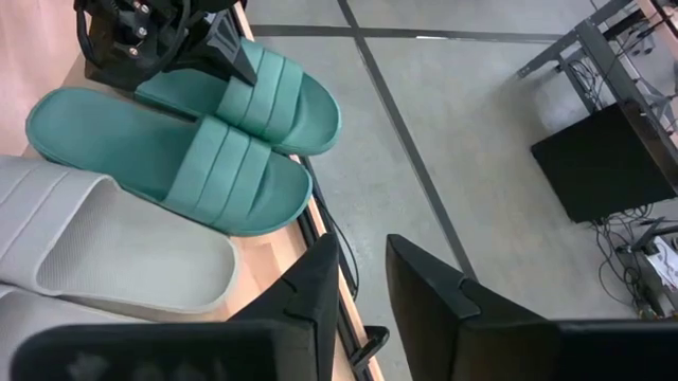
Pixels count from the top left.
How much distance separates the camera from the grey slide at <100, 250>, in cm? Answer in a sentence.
The range from the camera to the grey slide at <100, 250> is 28.8 centimetres.
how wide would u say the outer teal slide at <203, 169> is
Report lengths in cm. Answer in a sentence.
The width of the outer teal slide at <203, 169> is 8.9 centimetres.
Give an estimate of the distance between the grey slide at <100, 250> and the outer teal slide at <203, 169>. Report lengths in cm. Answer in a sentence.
The vector from the grey slide at <100, 250> to the outer teal slide at <203, 169> has a length of 10.8 centimetres.
